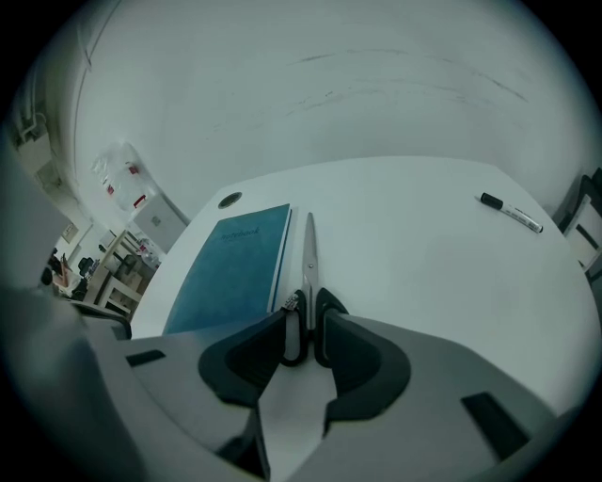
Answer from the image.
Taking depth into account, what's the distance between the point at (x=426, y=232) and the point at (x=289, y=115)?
Roughly 0.537 m.
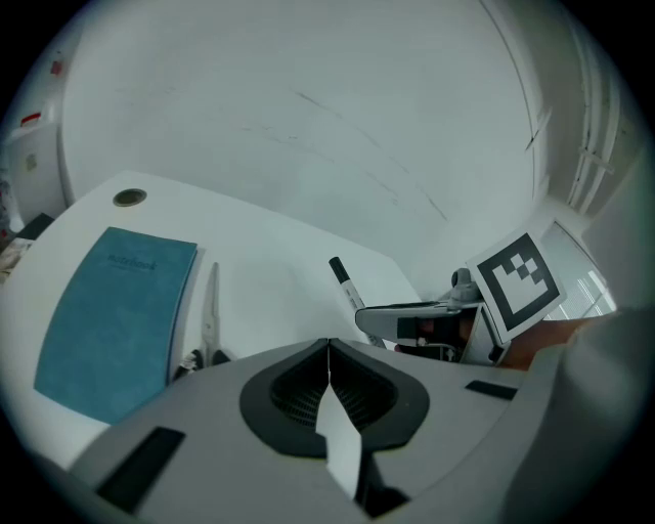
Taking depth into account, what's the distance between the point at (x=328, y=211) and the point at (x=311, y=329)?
Roughly 0.507 m.
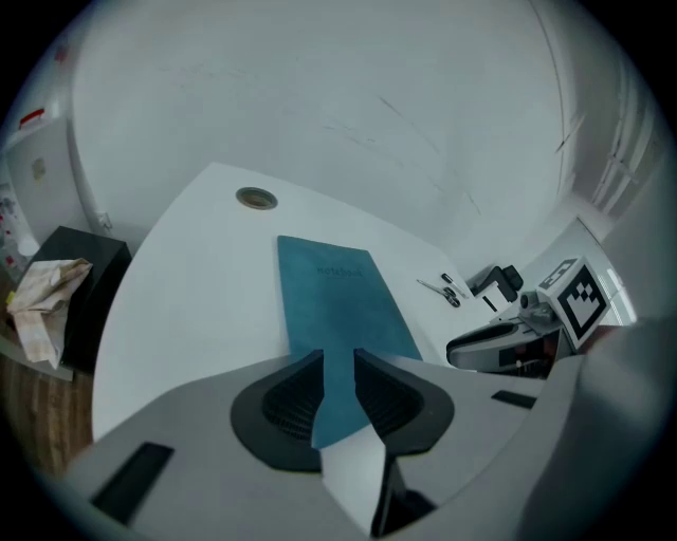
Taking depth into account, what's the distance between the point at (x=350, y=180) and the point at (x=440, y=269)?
Roughly 0.448 m.
